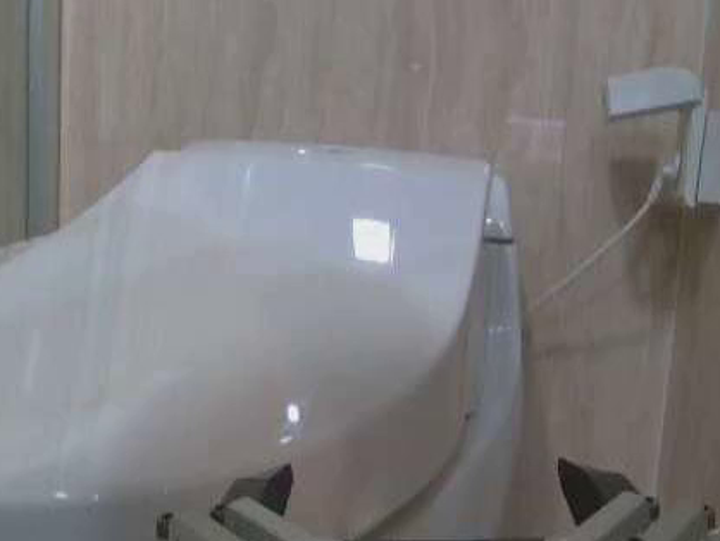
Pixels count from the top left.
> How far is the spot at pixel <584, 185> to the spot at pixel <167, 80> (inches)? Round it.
27 inches
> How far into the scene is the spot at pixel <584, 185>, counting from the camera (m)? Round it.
0.81 meters
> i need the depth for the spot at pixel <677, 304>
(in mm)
731 millimeters
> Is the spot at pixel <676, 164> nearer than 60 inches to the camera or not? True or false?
true
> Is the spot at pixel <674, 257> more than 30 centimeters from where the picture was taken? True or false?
true
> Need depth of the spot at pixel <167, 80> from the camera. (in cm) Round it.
96 centimeters
